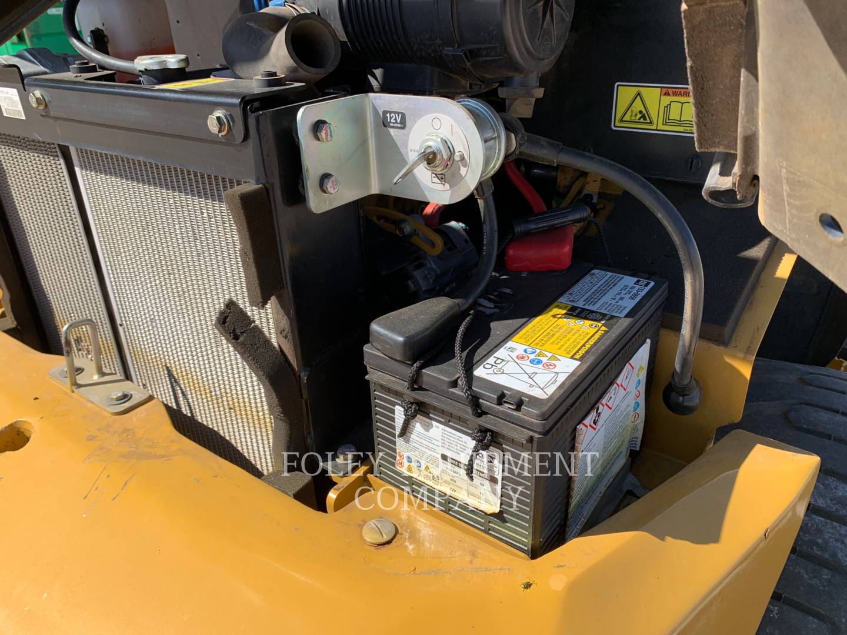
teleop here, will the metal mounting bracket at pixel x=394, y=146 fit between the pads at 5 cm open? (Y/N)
N

